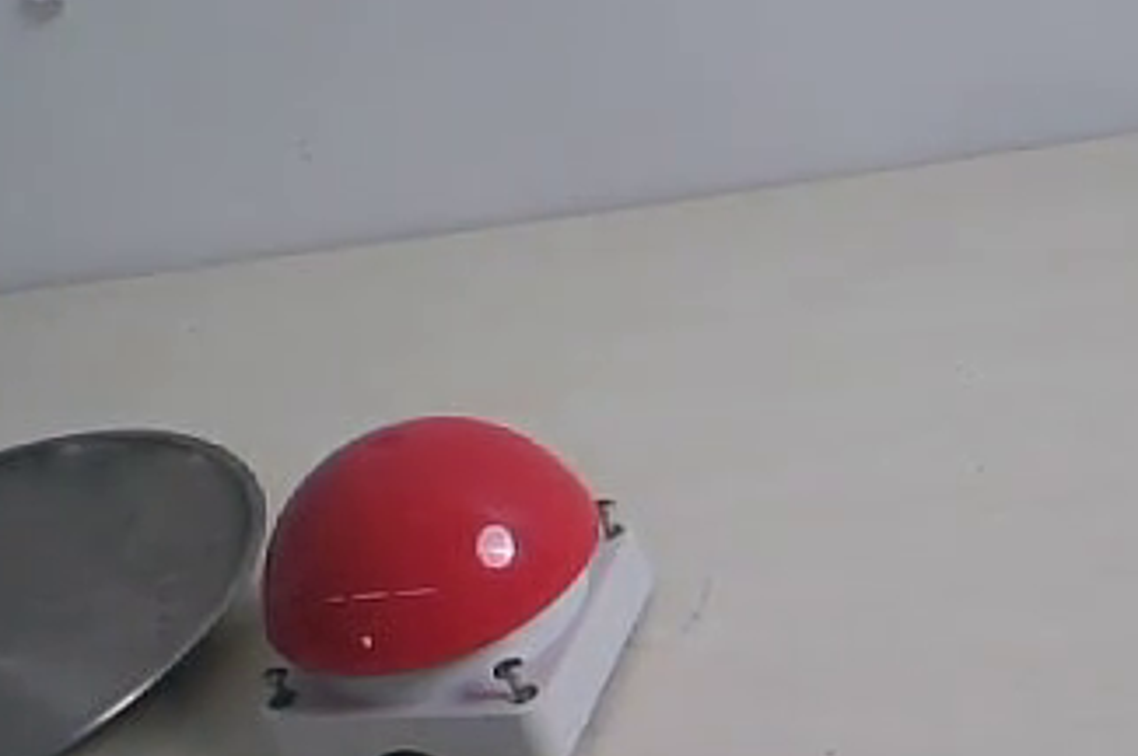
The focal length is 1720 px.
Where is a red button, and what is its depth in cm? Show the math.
Location: (446, 526)
Edge pixels: (269, 618), (566, 470)
Size in the image = √((566 - 269)² + (618 - 470)²) = 332 px
Physical size ≈ 8.7 cm
Depth = focal length × physical size / size in the image = 1720 × 8.7 / 332 = 45.1 cm
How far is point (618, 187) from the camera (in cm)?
73.6
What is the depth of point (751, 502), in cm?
52.8
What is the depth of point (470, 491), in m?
0.445
